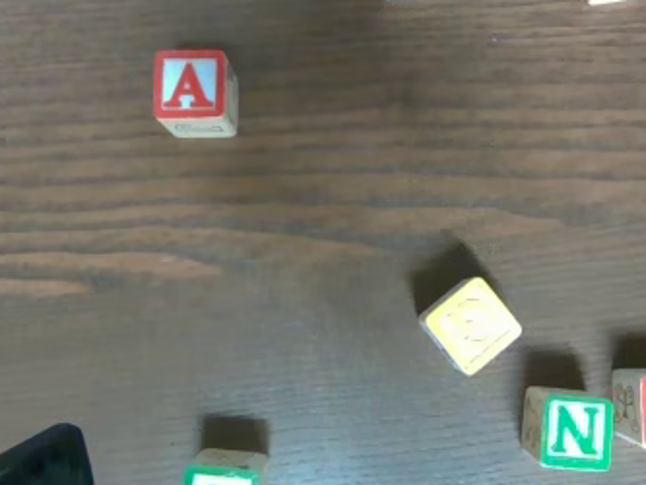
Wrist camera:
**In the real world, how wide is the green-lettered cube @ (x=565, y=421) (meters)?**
I'd put it at 0.037 meters.

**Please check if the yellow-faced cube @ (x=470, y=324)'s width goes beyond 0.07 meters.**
no

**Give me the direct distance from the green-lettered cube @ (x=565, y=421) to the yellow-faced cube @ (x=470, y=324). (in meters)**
About 0.055 meters, straight-line.

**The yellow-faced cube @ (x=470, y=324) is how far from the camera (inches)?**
Depth: 10.3 inches.

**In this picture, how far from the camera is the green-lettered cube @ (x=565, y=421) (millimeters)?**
The green-lettered cube @ (x=565, y=421) sits about 258 millimeters away.

